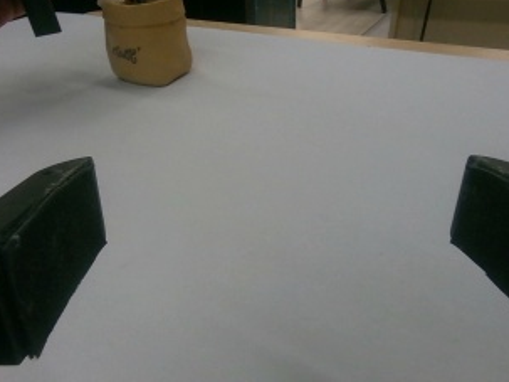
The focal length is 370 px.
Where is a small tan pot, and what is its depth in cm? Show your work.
Position in the image: (146, 27)
Opposite edges: (141, 4), (154, 84)
Apparent size = √((154 − 141)² + (84 − 4)²) = 81 px
Actual size ≈ 7.2 cm
Depth = focal length × actual size ÷ apparent size = 370 × 7.2 ÷ 81 = 32.9 cm
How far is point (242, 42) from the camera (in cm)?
45.7
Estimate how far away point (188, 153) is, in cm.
26.5
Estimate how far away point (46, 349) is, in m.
0.15
